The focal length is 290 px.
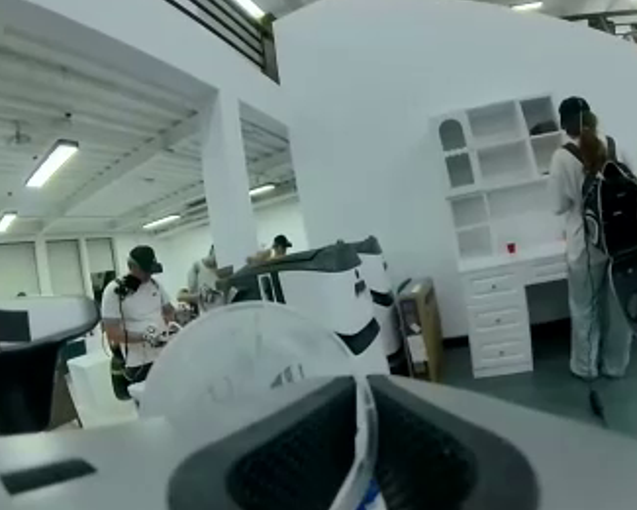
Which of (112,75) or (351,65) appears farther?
(351,65)

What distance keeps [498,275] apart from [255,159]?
365.3cm

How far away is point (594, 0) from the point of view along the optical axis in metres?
3.090

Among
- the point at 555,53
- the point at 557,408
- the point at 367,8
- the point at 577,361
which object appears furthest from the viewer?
the point at 367,8

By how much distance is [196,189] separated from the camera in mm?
4758

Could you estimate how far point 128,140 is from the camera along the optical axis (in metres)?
2.722

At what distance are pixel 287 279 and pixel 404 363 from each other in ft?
3.645

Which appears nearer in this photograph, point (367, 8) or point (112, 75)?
point (112, 75)

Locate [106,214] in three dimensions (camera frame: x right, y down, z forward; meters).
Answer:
(-3.922, -0.664, 4.922)

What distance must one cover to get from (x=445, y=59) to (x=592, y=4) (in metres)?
5.776

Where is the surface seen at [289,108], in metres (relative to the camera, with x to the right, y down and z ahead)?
(-0.313, -1.404, 2.661)

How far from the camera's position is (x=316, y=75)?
2.495 m

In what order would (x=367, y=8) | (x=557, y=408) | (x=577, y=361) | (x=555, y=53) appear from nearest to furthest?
(x=557, y=408), (x=577, y=361), (x=555, y=53), (x=367, y=8)

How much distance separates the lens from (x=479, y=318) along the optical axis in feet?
5.316

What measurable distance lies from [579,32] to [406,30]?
1.518 meters

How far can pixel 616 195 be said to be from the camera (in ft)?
3.188

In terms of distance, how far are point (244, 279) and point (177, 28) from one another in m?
1.722

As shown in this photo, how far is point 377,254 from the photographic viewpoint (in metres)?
2.059

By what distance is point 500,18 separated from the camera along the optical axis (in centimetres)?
171.6

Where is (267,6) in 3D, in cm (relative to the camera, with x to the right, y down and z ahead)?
(-97.1, -401.3, 390.2)

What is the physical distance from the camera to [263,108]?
2.383 meters

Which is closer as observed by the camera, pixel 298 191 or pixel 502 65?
pixel 502 65

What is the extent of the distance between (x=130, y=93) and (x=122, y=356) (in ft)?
6.444
